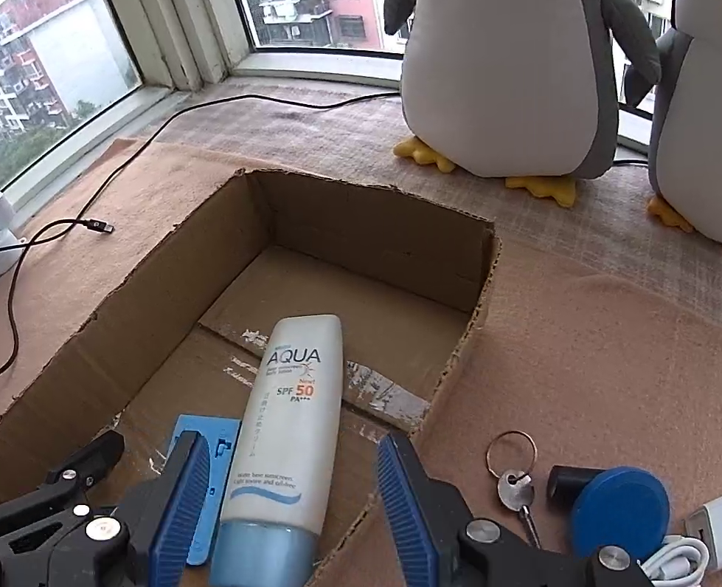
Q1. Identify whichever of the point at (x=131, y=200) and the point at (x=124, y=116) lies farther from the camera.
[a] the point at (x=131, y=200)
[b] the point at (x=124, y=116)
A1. b

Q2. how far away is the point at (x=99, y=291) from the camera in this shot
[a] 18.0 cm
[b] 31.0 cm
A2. b

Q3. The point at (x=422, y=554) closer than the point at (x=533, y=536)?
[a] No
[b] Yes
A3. b

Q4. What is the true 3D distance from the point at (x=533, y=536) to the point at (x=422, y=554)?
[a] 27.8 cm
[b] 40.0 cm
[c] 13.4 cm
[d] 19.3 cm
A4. c

